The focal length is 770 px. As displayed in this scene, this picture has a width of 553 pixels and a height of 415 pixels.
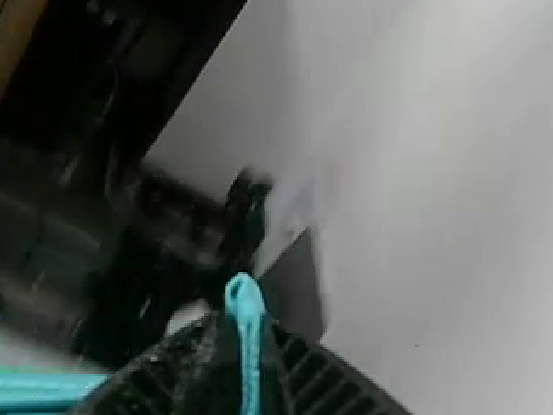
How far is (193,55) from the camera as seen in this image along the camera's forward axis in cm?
125.8

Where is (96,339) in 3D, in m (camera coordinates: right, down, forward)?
(-0.276, 0.202, 1.169)

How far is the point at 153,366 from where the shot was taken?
118mm

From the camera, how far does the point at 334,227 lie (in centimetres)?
107.5

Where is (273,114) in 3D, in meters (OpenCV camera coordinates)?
(-0.006, -0.152, 1.282)

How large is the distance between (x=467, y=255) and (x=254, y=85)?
567mm

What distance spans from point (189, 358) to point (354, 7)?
43.14 inches

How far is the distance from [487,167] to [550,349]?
23.6 cm

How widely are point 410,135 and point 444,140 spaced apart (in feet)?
0.24

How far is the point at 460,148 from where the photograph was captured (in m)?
0.89

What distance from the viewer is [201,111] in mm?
1294

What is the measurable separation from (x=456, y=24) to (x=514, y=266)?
37.5cm

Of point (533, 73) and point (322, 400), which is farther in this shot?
point (533, 73)

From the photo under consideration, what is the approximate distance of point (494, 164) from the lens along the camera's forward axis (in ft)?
2.71

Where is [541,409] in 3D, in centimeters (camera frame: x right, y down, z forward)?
(22.4, 17.0, 64.7)

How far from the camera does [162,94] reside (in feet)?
4.29

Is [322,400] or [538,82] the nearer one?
[322,400]

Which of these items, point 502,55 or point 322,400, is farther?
point 502,55

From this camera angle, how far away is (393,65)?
3.579 ft

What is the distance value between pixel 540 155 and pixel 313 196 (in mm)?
439

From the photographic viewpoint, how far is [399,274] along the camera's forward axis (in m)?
0.90
